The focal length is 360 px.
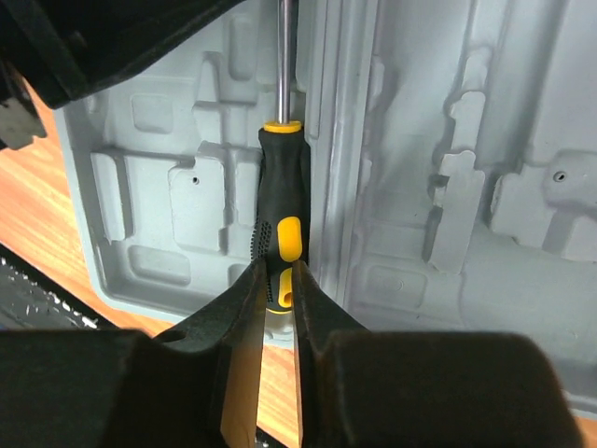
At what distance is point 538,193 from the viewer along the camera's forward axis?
12.5 centimetres

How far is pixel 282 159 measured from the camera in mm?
136

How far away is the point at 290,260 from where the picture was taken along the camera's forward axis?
0.148 m

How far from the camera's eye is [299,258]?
0.492 ft

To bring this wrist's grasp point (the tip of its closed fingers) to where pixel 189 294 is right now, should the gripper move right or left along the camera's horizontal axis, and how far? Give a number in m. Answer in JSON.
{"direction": "left", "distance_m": 0.049}

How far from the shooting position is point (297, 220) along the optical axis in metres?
0.144

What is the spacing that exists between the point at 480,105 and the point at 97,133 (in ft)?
0.523

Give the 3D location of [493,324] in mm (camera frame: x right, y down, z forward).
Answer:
(86, 45, 156)

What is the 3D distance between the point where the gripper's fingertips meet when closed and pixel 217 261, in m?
0.041

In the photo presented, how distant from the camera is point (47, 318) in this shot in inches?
9.79

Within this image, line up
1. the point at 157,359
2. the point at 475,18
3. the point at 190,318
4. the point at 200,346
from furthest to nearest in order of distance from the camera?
the point at 475,18 > the point at 190,318 > the point at 200,346 > the point at 157,359

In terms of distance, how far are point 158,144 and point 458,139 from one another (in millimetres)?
124

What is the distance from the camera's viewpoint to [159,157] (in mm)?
163

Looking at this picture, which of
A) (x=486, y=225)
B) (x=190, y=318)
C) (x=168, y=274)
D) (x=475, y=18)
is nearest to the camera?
(x=190, y=318)

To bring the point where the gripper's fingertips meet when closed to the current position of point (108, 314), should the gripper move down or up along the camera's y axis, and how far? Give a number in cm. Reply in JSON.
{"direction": "down", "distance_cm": 3.9}

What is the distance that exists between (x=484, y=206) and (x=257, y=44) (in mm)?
106

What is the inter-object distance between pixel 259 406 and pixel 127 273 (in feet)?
0.380

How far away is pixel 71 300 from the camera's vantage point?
23.6 centimetres

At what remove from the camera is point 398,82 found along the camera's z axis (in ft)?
0.430

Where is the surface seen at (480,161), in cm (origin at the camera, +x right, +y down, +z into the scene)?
(6.6, -2.2, 12.8)

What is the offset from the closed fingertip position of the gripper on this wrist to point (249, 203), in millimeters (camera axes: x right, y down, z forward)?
(-13, -27, 5)

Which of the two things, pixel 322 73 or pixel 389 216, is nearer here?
pixel 322 73

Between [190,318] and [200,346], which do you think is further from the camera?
[190,318]

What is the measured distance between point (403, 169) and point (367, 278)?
51 mm

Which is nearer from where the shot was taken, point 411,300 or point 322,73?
point 322,73

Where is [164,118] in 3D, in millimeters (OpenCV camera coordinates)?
(-56, -44, 155)

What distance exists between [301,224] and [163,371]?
106mm
